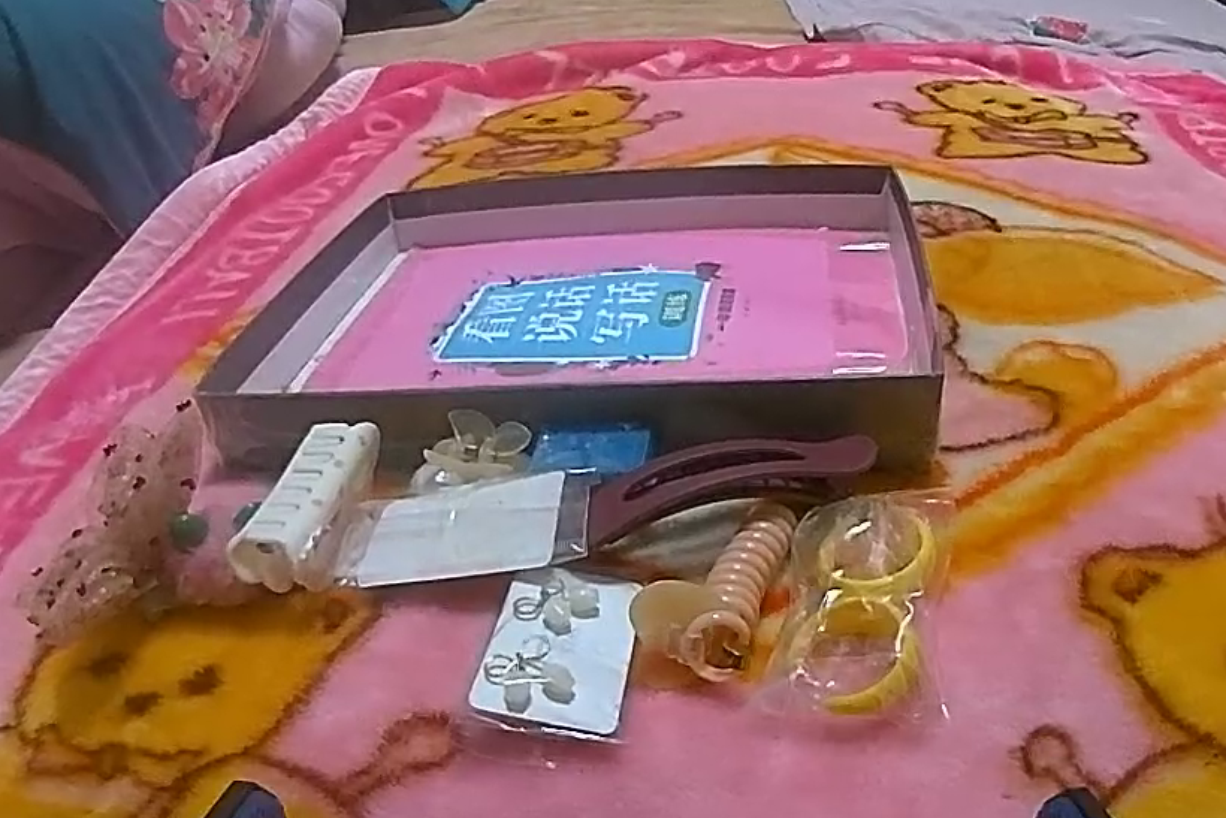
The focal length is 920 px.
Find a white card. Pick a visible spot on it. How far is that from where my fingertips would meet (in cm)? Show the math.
Where the fingertips would meet: pixel (665, 795), depth ≈ 12.9 cm
White card: pixel (555, 664), depth ≈ 25.0 cm
Ahead = object depth − fingertip depth = 25.0 − 12.9 = 12.1 cm
Right of the fingertips ≈ -2.9 cm
Down from the fingertips ≈ -0.3 cm
Straight-line distance = √(ahead² + right² + down²) = √(12.1² + (-2.9)² + (-0.3)²) = 12.4 cm
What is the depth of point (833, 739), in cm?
24.1
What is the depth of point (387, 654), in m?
0.274
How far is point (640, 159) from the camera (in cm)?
59.7
